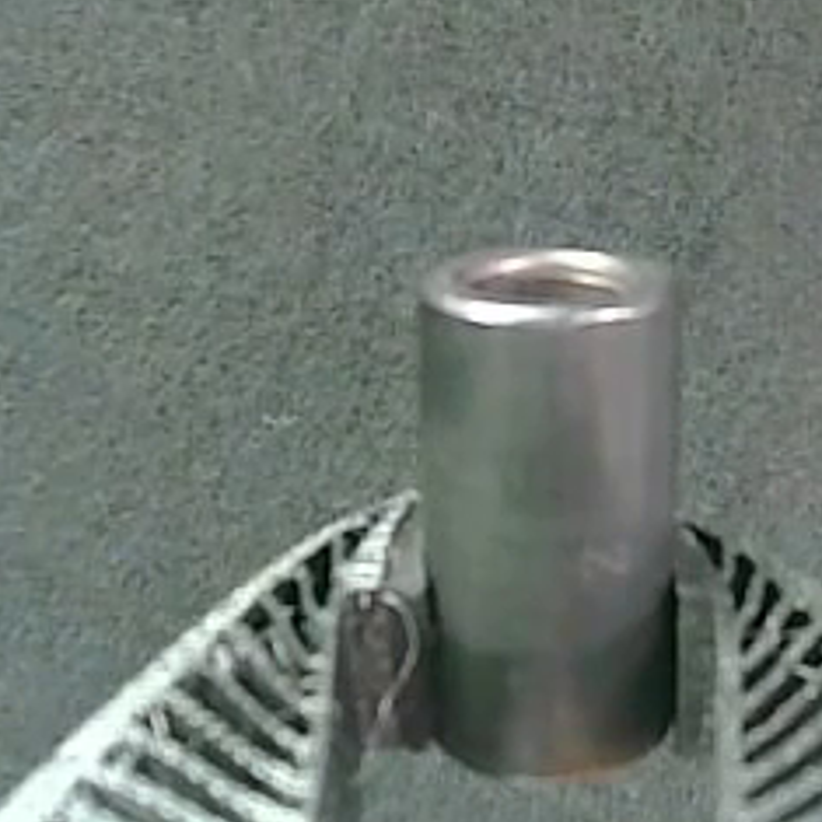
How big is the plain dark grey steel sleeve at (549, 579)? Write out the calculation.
Actual size ≈ 4.0 cm
Edges: (549, 250), (549, 774)
Size in pixels = 774 - 250 = 524 px
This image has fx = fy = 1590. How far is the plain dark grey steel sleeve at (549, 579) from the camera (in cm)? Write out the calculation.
Depth = focal length × actual size / size in pixels = 1590 × 4.0 / 524 = 12.1 cm
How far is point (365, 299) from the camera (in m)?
0.200
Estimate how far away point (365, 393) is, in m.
0.195
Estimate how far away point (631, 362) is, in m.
0.116
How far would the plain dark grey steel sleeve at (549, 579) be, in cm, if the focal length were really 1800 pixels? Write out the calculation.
Depth = focal length × actual size / size in pixels = 1800 × 4.0 / 524 = 13.7 cm
